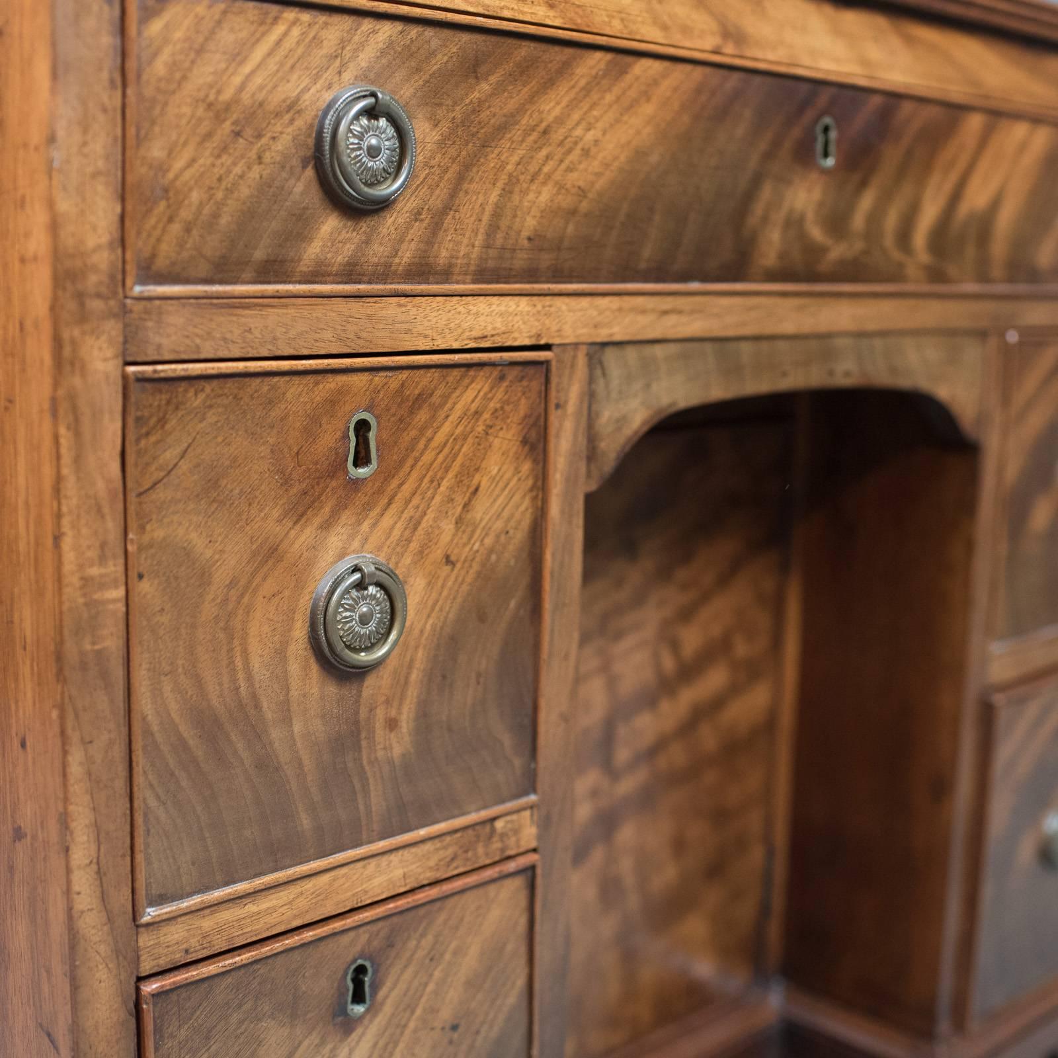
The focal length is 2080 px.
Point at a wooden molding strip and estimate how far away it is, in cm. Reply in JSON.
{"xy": [334, 891], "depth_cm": 82.2}
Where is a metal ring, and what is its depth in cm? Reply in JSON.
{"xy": [340, 157], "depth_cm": 76.6}
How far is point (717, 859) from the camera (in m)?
1.224
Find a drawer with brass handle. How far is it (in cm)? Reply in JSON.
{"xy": [329, 608], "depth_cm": 79.6}
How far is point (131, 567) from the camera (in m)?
0.744
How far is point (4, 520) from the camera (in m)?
0.755
